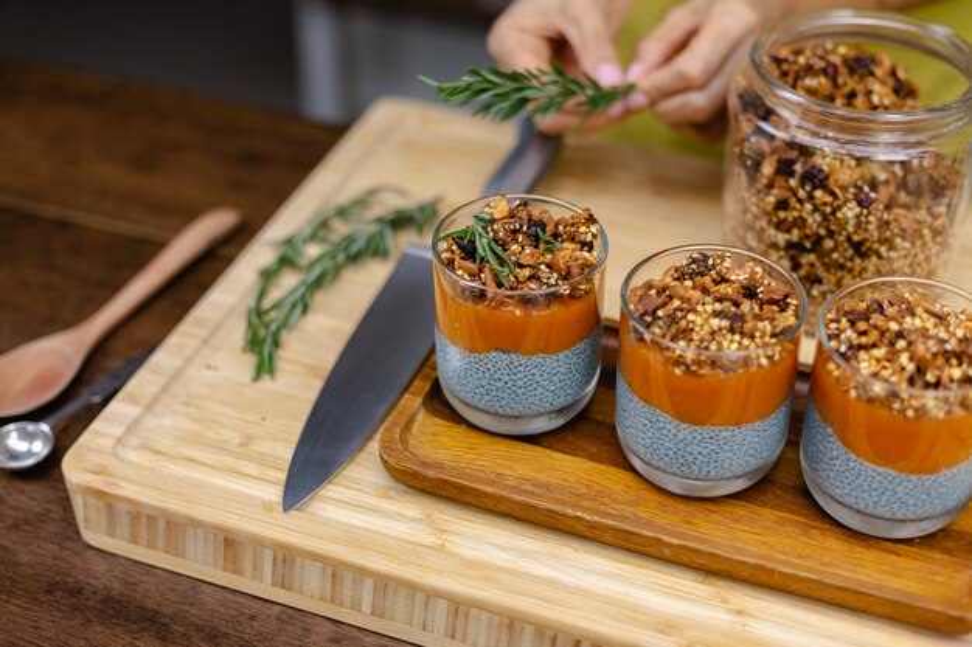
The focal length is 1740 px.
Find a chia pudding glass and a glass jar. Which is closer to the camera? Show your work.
Chia pudding glass: pixel (893, 408), depth ≈ 74.1 cm
Glass jar: pixel (848, 154), depth ≈ 87.5 cm
Comparison: 74.1 < 87.5
Answer: chia pudding glass
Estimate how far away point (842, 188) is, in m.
0.876
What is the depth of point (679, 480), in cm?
79.8
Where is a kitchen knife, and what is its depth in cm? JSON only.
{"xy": [388, 345], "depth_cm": 88.9}
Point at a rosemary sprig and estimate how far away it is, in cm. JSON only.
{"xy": [527, 92], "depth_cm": 95.4}
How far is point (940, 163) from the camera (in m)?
0.880
